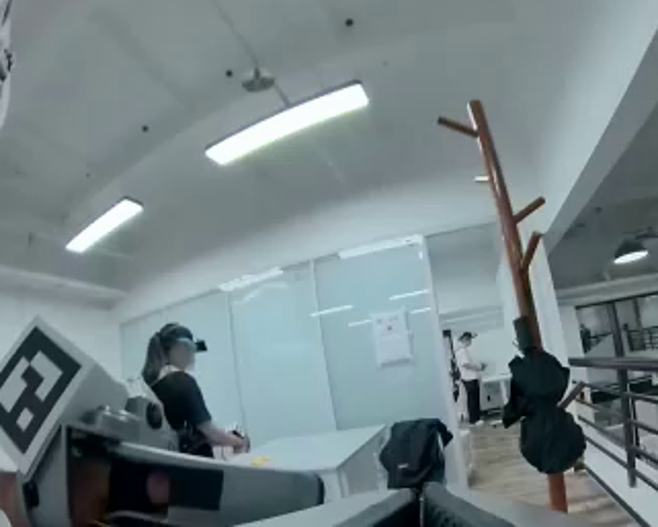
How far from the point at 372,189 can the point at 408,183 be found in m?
0.356

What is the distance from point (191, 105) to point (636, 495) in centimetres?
412.9

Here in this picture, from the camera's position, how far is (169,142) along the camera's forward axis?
8.947 ft

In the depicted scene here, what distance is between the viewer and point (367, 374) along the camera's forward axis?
2.627 metres

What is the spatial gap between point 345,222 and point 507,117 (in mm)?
1742

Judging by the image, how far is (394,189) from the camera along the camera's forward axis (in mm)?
2933

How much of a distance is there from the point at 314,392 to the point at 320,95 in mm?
2378

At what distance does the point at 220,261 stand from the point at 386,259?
176.8 cm

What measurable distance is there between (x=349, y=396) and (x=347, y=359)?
340 millimetres

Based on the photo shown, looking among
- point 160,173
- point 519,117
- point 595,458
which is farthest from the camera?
point 160,173

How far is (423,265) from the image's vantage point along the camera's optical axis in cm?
268.1

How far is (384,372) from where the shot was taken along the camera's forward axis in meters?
2.578

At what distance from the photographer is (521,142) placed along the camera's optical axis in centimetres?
249.3

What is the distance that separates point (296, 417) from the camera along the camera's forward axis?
2.775 metres

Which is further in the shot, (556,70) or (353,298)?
(353,298)

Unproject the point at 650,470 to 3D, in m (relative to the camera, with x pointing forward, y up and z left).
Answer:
(0.930, -1.213, -1.914)

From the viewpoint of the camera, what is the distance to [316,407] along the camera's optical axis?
2.727 meters

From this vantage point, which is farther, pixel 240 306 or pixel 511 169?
pixel 240 306

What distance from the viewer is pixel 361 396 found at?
2598mm

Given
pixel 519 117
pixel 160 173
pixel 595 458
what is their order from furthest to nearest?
pixel 160 173
pixel 519 117
pixel 595 458

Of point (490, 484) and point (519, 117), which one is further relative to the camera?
point (519, 117)

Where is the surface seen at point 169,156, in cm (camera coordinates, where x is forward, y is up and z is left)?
(285.7, 98.4, 146.7)

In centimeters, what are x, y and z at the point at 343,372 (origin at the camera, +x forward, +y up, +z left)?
(271.1, -97.6, -10.3)
